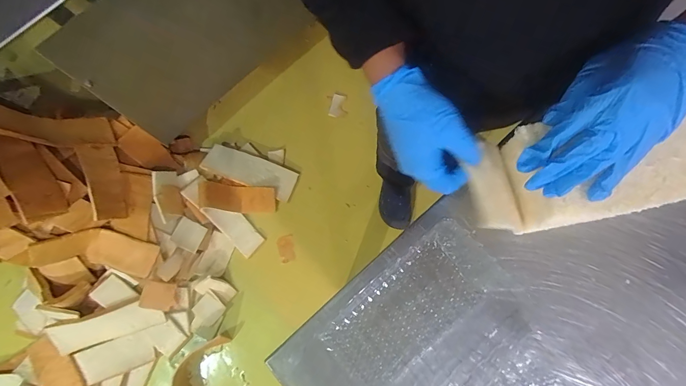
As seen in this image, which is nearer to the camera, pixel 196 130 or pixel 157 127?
pixel 157 127

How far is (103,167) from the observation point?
105.9 cm

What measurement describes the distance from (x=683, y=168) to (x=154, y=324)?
136.3 centimetres

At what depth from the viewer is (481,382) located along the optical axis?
1.255 feet

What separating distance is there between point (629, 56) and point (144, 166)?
47.99 inches

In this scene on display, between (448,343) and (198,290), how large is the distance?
100.9cm

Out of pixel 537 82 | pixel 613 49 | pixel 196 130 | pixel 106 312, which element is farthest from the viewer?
pixel 196 130

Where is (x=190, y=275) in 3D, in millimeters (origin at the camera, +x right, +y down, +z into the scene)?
(-533, 288, 1193)

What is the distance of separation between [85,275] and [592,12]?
4.710ft

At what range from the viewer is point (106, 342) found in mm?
1133

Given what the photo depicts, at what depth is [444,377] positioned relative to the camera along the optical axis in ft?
1.260

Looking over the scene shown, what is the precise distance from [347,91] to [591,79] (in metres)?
1.083

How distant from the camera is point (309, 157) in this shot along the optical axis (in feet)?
4.337

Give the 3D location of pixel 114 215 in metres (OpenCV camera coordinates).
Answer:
(-0.693, 0.067, 1.033)

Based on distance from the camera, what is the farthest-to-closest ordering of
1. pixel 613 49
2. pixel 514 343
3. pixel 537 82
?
pixel 514 343 > pixel 537 82 > pixel 613 49

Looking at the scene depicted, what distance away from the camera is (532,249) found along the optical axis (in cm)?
41.1

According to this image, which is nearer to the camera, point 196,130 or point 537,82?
point 537,82

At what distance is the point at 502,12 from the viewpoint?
13.29 inches

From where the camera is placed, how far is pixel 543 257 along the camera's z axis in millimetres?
408

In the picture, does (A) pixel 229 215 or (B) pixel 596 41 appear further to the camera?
(A) pixel 229 215

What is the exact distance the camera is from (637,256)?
40.5cm

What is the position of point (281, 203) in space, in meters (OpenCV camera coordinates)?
(-0.232, 0.039, 1.285)

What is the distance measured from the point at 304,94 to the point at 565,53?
1.104m
